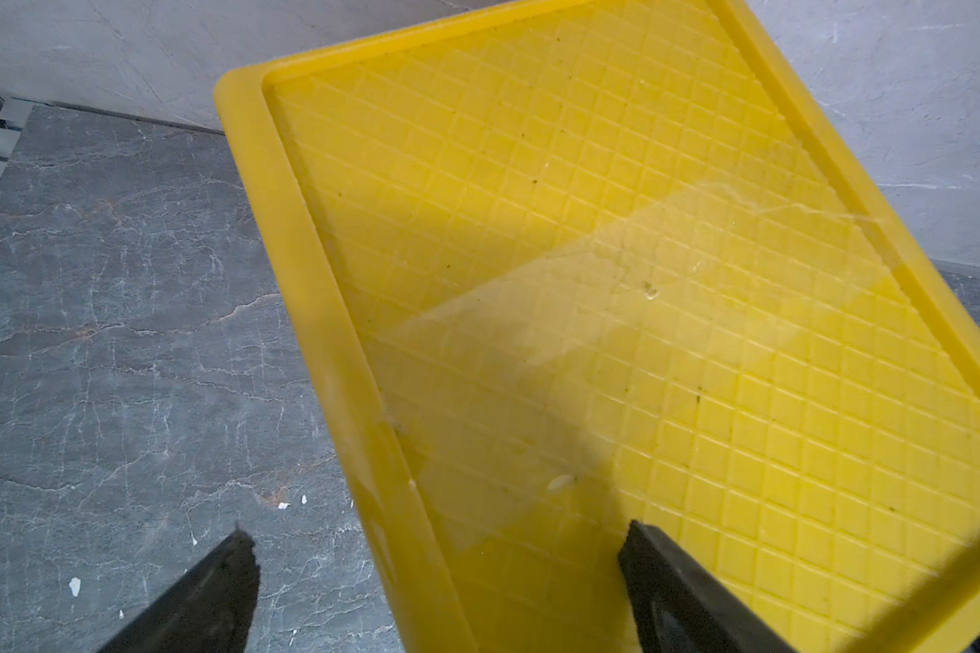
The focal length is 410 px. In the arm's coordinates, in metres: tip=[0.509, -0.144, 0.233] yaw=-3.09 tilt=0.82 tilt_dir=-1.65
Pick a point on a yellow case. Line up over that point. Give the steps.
Yellow case: pixel (622, 306)
Spot straight below the gripper: (443, 558)
Offset right in the image ≈ 0.049 m
Offset up in the image ≈ 0.058 m
Image right, in the arm's axes = (cos(yaw), sin(yaw)) = (cos(-3.09), sin(-3.09)) = (-0.999, -0.052)
Image up, in the arm's axes = (-sin(yaw), cos(yaw)) = (0.052, -0.999)
Move = offset right × image right + offset up × image up = 0.049 × (-0.999, -0.052) + 0.058 × (0.052, -0.999) = (-0.046, -0.060) m
New position = tip + move = (0.509, -0.144) + (-0.046, -0.060) = (0.463, -0.204) m
Distance to move = √((-0.046)² + (-0.060)²) = 0.076 m
Lined up before moving (within 0.02 m)? 0.076 ≥ 0.02, so no
